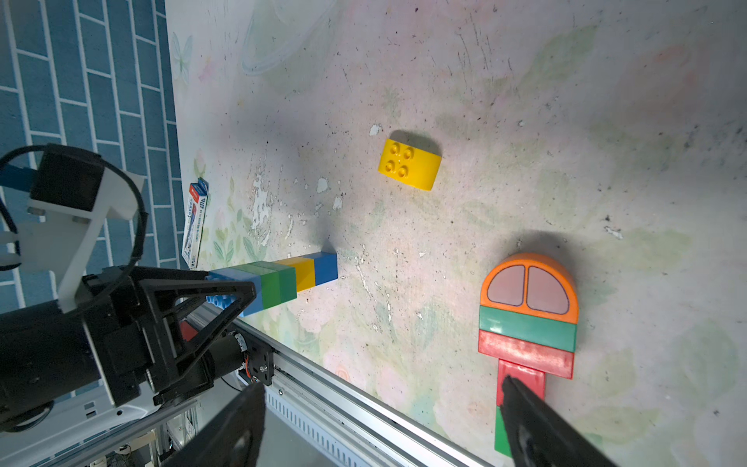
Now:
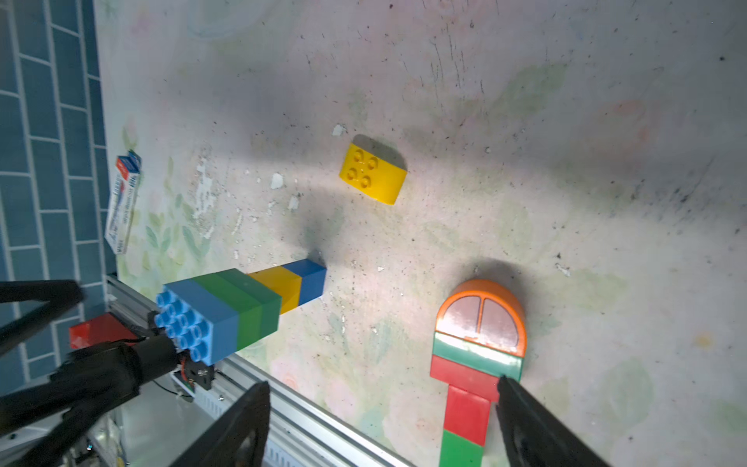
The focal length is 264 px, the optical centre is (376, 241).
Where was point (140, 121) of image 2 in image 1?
[207, 152]
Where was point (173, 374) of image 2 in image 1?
[238, 372]
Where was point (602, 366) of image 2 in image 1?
[670, 332]
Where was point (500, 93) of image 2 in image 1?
[529, 67]
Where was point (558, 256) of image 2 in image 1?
[607, 218]
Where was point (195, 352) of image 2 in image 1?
moved
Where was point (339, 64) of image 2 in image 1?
[372, 71]
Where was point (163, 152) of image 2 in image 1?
[226, 174]
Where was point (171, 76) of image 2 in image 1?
[231, 109]
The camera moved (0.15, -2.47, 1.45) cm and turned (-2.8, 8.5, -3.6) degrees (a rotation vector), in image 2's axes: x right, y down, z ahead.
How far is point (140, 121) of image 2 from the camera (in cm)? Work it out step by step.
Match in image 1: (207, 152)
Lens distortion: small, but non-square pixels can throw off triangulation
Estimated depth ≈ 45.8 cm
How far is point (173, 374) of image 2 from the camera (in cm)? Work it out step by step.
Match in image 1: (238, 372)
Lens distortion: small, but non-square pixels can throw off triangulation
Estimated depth ≈ 48.8 cm
